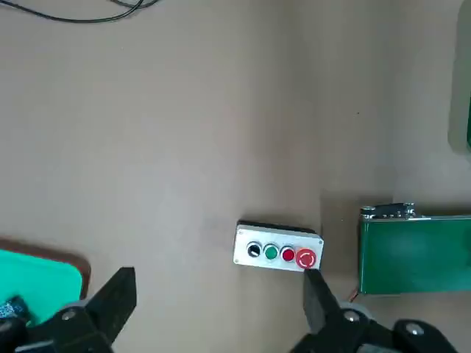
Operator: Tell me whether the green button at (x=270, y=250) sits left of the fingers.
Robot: no
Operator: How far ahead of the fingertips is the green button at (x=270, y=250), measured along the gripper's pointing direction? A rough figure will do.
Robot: I'd say 0.38 metres.
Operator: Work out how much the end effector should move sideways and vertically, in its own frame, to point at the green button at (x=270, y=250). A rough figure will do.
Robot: It's 0.07 metres right and 0.13 metres down.
